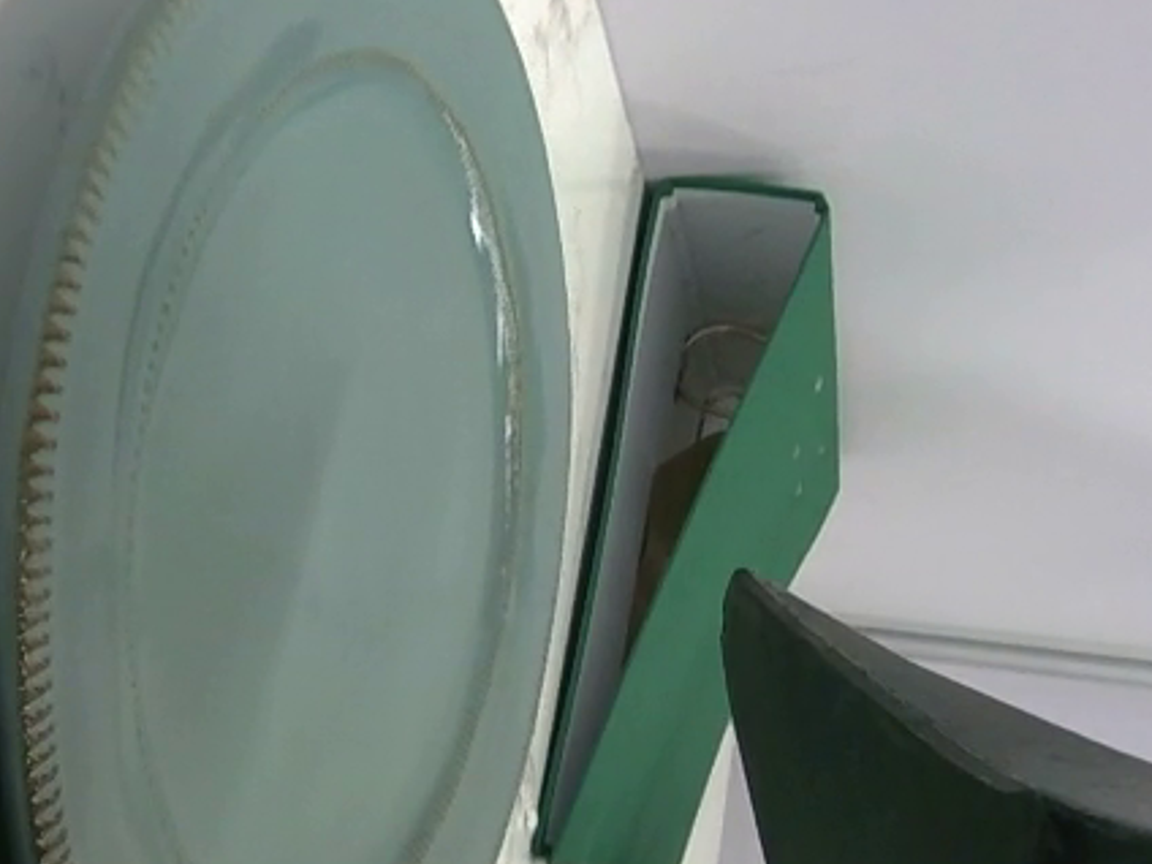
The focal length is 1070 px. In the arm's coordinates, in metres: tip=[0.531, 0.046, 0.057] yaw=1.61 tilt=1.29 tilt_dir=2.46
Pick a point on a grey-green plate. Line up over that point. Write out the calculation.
Grey-green plate: pixel (289, 417)
Spot straight below the gripper: (197, 589)
Gap right in the image ~ 0.027 m
Gap up in the image ~ 0.026 m
Image right, in the arm's axes = (cos(yaw), sin(yaw)) = (cos(1.61), sin(1.61)) = (-0.039, 0.999)
Image up, in the arm's axes = (-sin(yaw), cos(yaw)) = (-0.999, -0.039)
Move = gap right * image right + gap up * image up = 0.027 * (-0.039, 0.999) + 0.026 * (-0.999, -0.039) = (-0.027, 0.026) m
Goal = tip + move = (0.531, 0.046) + (-0.027, 0.026) = (0.504, 0.072) m
Length of the move = sqrt((-0.027)**2 + 0.026**2) = 0.037 m
Lined up before the move (within 0.02 m)? 0.037 >= 0.02, so no
